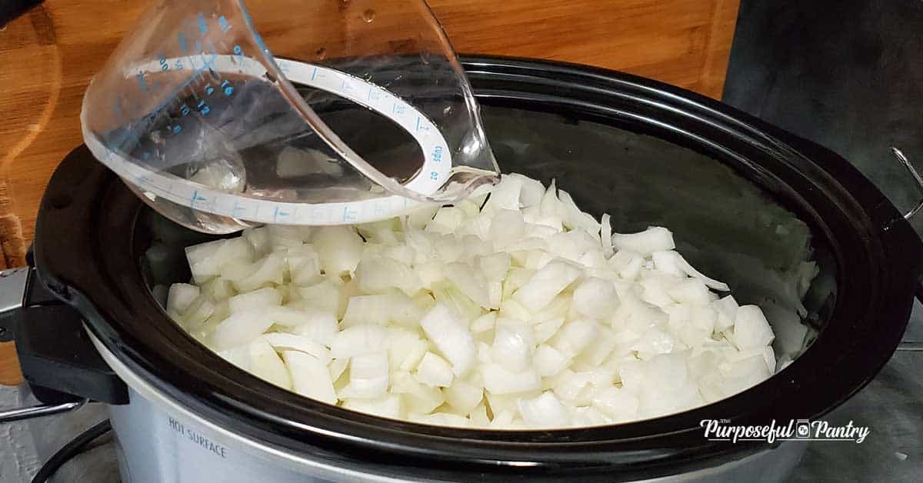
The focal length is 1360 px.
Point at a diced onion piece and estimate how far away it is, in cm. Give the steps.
Position in the image: (382, 311)
Endpoints: (346, 311), (421, 311)
Size in the image = 421 - 346 = 75 px
True size ≈ 3.0 cm
Depth = focal length × true size / size in the image = 1360 × 3.0 / 75 = 54.4 cm
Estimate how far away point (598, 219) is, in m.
0.663
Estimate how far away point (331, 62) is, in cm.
58.9
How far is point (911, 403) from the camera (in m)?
0.689
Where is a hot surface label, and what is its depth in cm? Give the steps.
Position in the image: (198, 438)
Endpoints: (169, 421), (226, 455)
Size in the image = √((226 - 169)² + (455 - 421)²) = 66 px
True size ≈ 2.3 cm
Depth = focal length × true size / size in the image = 1360 × 2.3 / 66 = 47.4 cm
